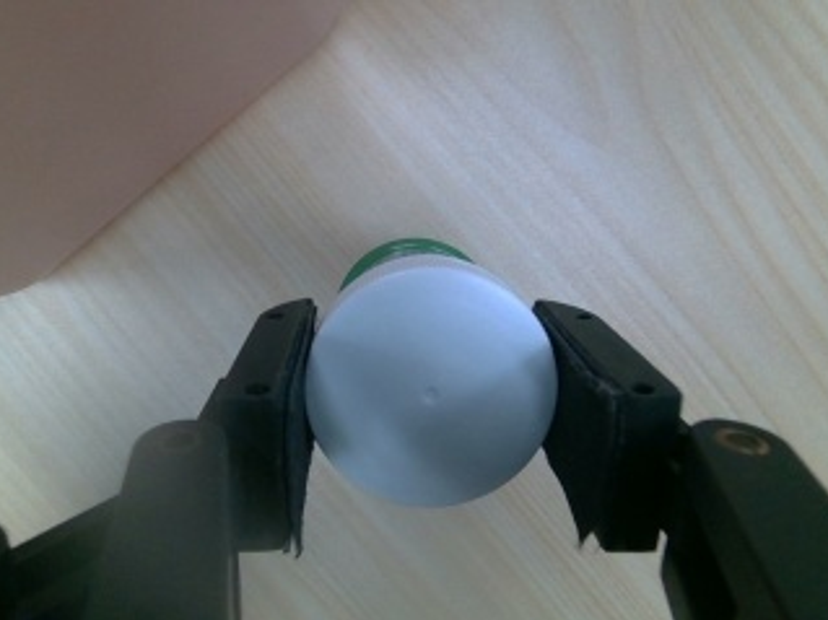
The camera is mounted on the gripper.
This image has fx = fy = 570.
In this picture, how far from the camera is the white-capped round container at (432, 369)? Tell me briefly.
78 mm from the camera.
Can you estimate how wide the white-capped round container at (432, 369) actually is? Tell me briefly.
About 36 mm.
